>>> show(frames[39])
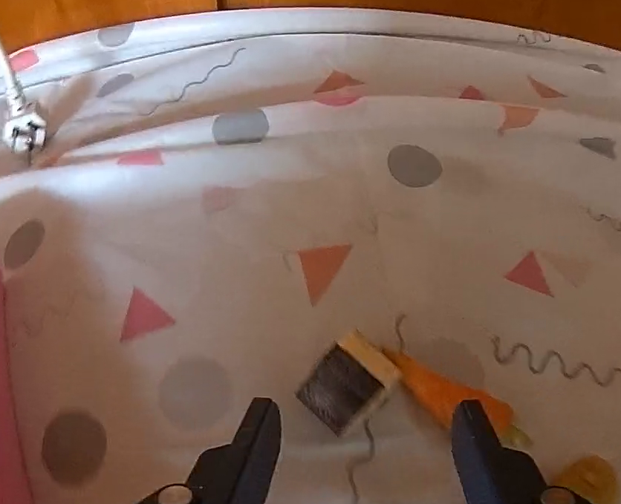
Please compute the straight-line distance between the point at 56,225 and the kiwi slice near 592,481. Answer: ~268 mm
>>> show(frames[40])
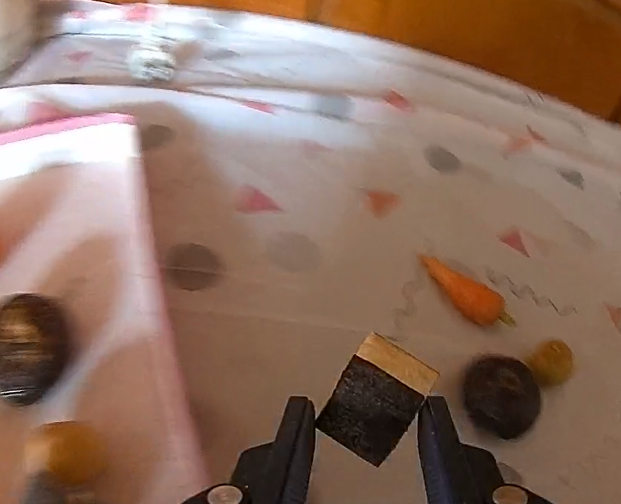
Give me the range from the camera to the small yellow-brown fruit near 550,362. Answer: The camera is 212 mm from the small yellow-brown fruit near 550,362.
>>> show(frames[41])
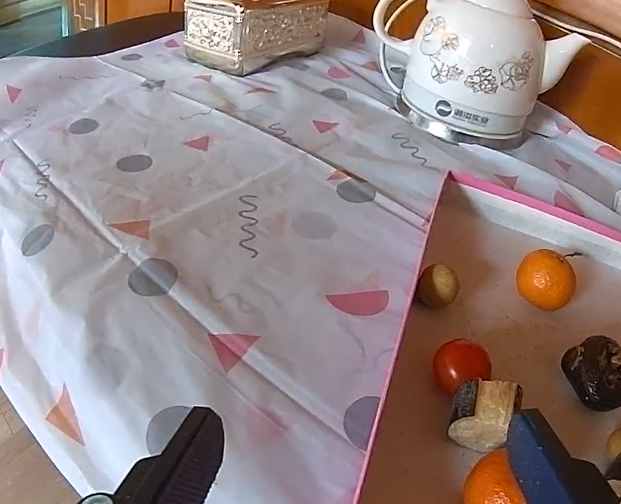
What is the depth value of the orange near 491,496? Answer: The depth is 146 mm.
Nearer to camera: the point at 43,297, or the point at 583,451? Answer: The point at 583,451 is closer to the camera.
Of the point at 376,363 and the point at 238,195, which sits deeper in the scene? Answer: It would be the point at 238,195.
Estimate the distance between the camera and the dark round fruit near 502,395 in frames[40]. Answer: The camera is 189 mm from the dark round fruit near 502,395 in frames[40].
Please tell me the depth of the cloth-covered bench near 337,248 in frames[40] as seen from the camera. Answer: That's 258 mm.
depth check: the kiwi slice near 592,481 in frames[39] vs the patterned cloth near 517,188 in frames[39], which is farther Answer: The patterned cloth, by depth.
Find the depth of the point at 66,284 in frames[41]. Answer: Estimated at 246 mm.
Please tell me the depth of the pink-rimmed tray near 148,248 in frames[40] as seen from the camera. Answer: That's 191 mm.
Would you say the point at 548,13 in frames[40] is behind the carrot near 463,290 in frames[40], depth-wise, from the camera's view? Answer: yes
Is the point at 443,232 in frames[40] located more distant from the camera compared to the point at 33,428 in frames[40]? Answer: yes
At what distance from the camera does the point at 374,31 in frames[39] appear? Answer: Around 314 mm.
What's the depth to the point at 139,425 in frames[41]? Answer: Around 191 mm.
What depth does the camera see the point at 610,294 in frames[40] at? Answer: The point at 610,294 in frames[40] sits about 287 mm away.
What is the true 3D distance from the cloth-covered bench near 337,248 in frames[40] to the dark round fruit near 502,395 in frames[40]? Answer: Roughly 121 mm.
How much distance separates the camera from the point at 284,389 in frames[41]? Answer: Looks like 210 mm.
